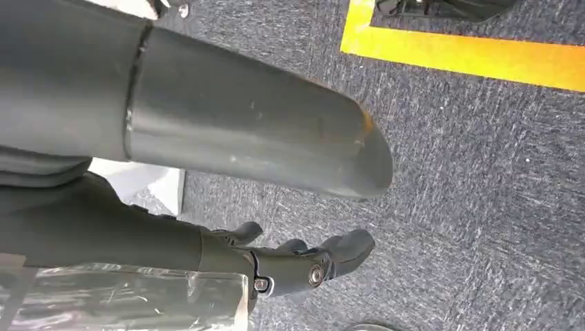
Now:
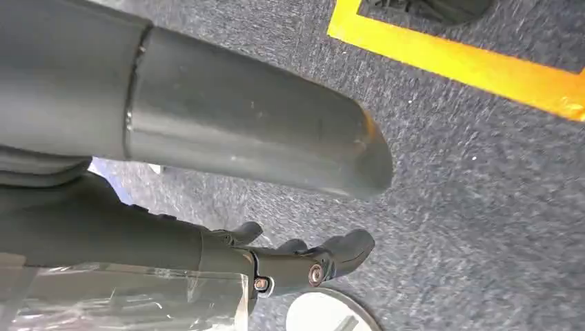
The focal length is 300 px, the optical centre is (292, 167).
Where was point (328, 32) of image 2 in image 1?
[342, 49]
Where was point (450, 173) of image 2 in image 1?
[501, 180]
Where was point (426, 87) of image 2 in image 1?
[458, 90]
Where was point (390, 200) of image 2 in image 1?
[433, 217]
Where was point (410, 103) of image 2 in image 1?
[441, 109]
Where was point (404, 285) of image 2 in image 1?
[464, 314]
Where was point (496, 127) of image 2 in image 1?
[549, 122]
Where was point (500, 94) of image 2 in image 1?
[548, 86]
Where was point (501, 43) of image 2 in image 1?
[540, 30]
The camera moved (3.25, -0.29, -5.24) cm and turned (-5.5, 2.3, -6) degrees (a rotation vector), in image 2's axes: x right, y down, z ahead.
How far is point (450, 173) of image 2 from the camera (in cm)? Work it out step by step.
In image 1: (501, 180)
Lens distortion: small
Corrected for the turn = (501, 180) rotated by (5.5, -2.3, 6) degrees = (482, 172)
Disparity in x = 482 - 450 = 32 px
Pixels from centre = 482 - 292 = 190 px
Depth = (focal length × move right - pixels from centre × move ahead) / disparity = (300 × 3.25 - 190 × (-5.24)) / 32 = (975 - (-995.6)) / 32 = 1970.6 / 32 = 61.6 cm
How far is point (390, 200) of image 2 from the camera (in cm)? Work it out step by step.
In image 1: (433, 217)
Lens distortion: small
Corrected for the turn = (433, 217) rotated by (5.5, -2.3, 6) degrees = (413, 201)
Disparity in x = 413 - 390 = 23 px
Pixels from centre = 413 - 292 = 121 px
Depth = (focal length × move right - pixels from centre × move ahead) / disparity = (300 × 3.25 - 121 × (-5.24)) / 23 = (975 - (-634.04)) / 23 = 1609.04 / 23 = 70.0 cm
